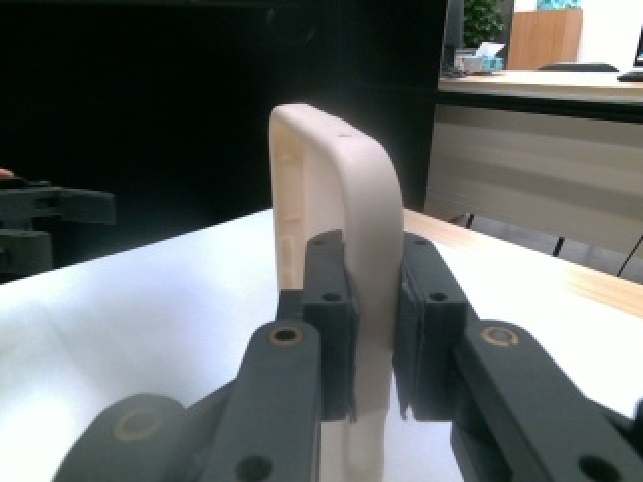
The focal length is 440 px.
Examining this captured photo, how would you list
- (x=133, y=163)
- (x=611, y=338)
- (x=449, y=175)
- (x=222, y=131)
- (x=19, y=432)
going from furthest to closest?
(x=449, y=175)
(x=222, y=131)
(x=133, y=163)
(x=611, y=338)
(x=19, y=432)

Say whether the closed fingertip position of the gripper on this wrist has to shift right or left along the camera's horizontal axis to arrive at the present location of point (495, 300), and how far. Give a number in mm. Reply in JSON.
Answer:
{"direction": "right", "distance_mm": 145}

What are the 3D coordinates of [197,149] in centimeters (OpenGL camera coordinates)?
(-38.7, 28.7, -137.4)

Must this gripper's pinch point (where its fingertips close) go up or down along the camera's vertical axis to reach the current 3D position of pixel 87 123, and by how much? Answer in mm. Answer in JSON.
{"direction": "up", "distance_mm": 317}

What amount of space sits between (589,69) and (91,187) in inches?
77.15

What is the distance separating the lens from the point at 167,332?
1.224 feet

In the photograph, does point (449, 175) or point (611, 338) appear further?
point (449, 175)

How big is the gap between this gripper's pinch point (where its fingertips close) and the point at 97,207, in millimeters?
290

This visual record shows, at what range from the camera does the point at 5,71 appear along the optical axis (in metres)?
1.011

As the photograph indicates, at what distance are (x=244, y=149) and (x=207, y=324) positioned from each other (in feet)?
3.847

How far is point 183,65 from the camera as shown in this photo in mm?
1281

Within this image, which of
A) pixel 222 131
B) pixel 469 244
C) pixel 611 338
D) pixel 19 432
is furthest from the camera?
pixel 222 131

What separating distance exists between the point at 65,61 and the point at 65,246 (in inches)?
18.81

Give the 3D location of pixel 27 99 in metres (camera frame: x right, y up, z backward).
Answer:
(-0.711, 0.342, -1.055)

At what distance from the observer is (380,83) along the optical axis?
1.426 meters

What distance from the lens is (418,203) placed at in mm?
1458

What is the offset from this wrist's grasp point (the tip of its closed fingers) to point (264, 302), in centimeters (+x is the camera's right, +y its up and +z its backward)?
(-6.3, -5.1, -29.6)

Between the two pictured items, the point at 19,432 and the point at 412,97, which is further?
the point at 412,97

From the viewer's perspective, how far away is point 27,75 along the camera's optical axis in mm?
1040

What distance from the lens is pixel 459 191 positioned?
173.5 centimetres

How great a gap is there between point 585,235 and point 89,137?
4.978 feet

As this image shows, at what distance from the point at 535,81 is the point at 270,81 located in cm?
89.0

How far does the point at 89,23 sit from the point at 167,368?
43.39 inches

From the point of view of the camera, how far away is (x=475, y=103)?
1191mm

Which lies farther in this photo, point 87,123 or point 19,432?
point 87,123

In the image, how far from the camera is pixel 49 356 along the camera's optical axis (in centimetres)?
34.9

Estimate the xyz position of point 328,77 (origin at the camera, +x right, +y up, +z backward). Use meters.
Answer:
(0.026, 0.588, -1.565)
